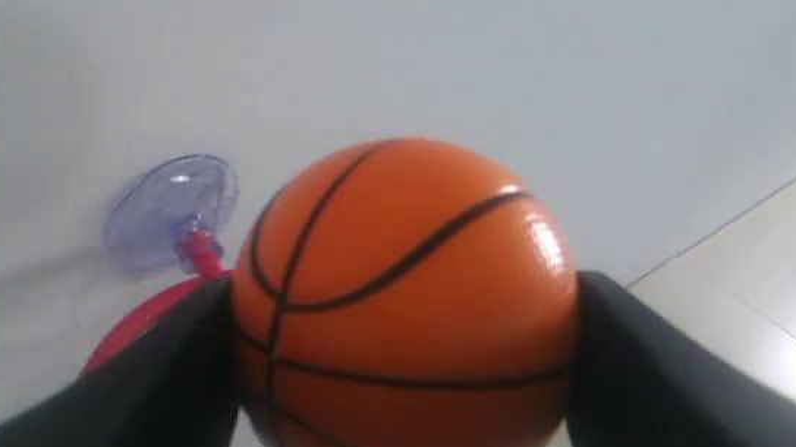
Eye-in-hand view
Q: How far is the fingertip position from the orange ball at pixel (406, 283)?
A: That's about 1.1 inches.
